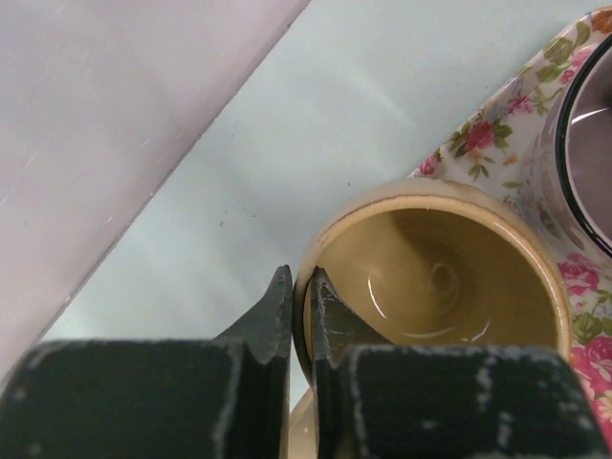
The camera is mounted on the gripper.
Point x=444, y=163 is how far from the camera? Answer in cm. 19.4 cm
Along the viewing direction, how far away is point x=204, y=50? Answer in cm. 21.4 cm
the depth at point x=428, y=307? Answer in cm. 16.6 cm
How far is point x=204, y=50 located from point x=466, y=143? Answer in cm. 15.5 cm
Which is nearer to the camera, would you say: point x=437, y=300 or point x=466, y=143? point x=437, y=300
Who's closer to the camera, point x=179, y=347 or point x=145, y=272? point x=179, y=347
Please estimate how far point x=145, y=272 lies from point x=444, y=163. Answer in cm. 21.9 cm
